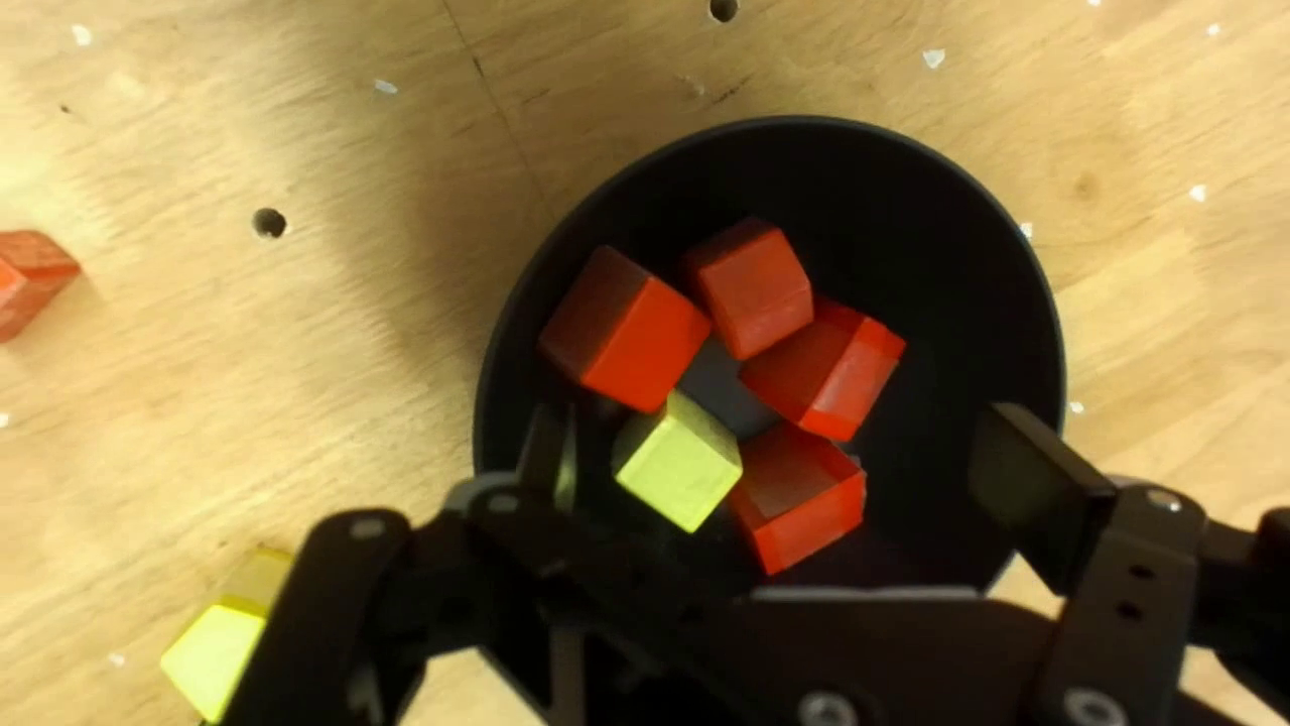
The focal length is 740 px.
Where should a robot be, left or right of the black bowl at 915,253, to push it away from the side edge of the picture it's nearest?
Answer: right
Does the black bowl at 915,253 come before or after the image centre in a left-to-right scan?
Answer: after
